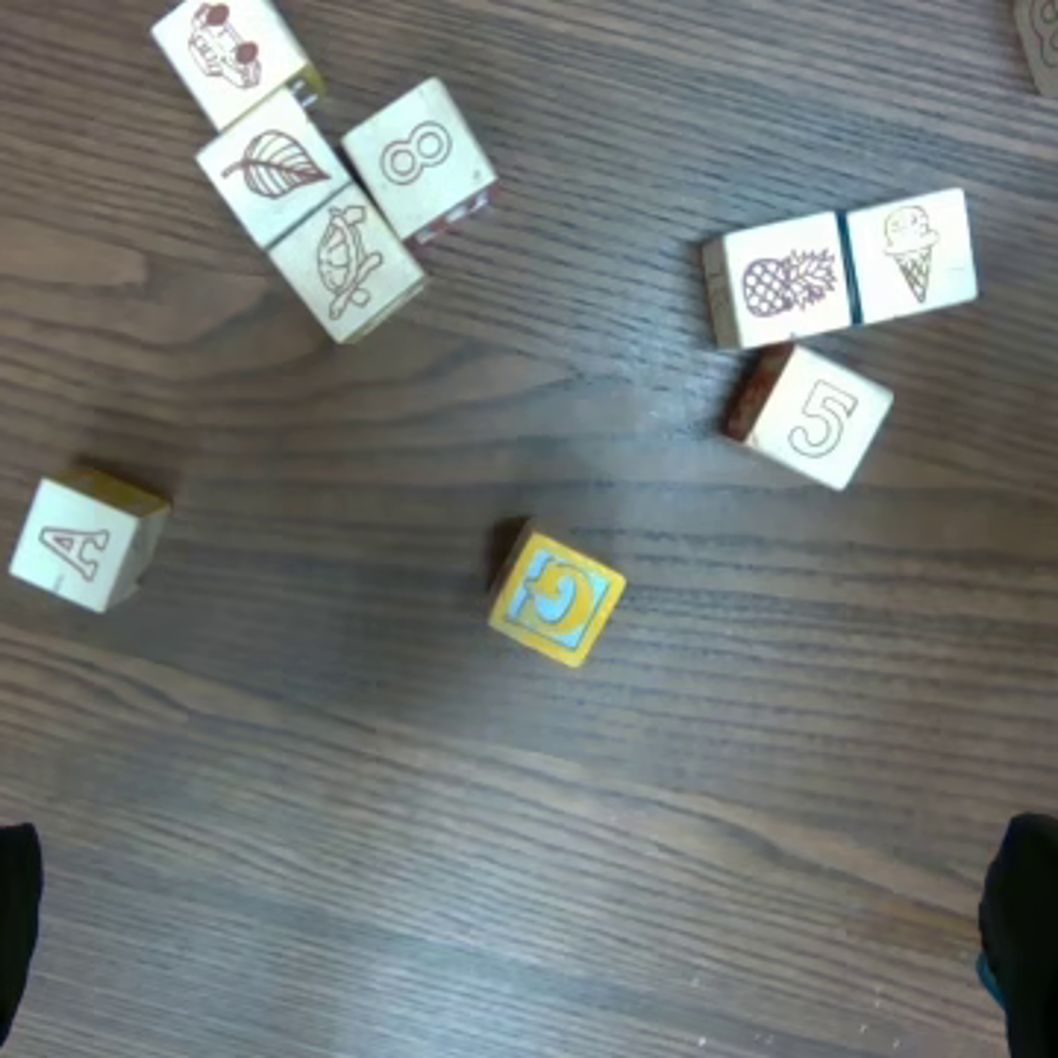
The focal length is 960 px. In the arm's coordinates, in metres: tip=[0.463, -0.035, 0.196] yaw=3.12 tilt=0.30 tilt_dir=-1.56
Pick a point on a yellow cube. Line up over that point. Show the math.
Yellow cube: pixel (559, 592)
Where the gripper would land: (476, 541)
Offset right in the picture ≈ 0.023 m
Offset up in the picture ≈ -0.010 m
Picture right, in the arm's axes = (cos(yaw), sin(yaw)) = (cos(3.12), sin(3.12)) = (-1.000, 0.022)
Picture up, in the arm's axes = (-sin(yaw), cos(yaw)) = (-0.022, -1.000)
Move = offset right × picture right + offset up × picture up = 0.023 × (-1.000, 0.022) + (-0.010) × (-0.022, -1.000) = (-0.023, 0.011) m
New position = tip + move = (0.463, -0.035) + (-0.023, 0.011) = (0.440, -0.024) m
Length of the move = √((-0.023)² + 0.011²) = 0.025 m
Already lined up (within 0.02 m)? 0.025 ≥ 0.02, so no
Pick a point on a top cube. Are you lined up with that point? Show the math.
Top cube: pixel (239, 83)
Where the gripper would land: (476, 541)
Offset right in the picture ≈ -0.063 m
Offset up in the picture ≈ 0.124 m
Picture right, in the arm's axes = (cos(yaw), sin(yaw)) = (cos(3.12), sin(3.12)) = (-1.000, 0.022)
Picture up, in the arm's axes = (-sin(yaw), cos(yaw)) = (-0.022, -1.000)
Move = offset right × picture right + offset up × picture up = -0.063 × (-1.000, 0.022) + 0.124 × (-0.022, -1.000) = (0.060, -0.125) m
New position = tip + move = (0.463, -0.035) + (0.060, -0.125) = (0.523, -0.160) m
Length of the move = √(0.060² + (-0.125)²) = 0.139 m
Lined up (within 0.02 m)? 0.139 ≥ 0.02, so no
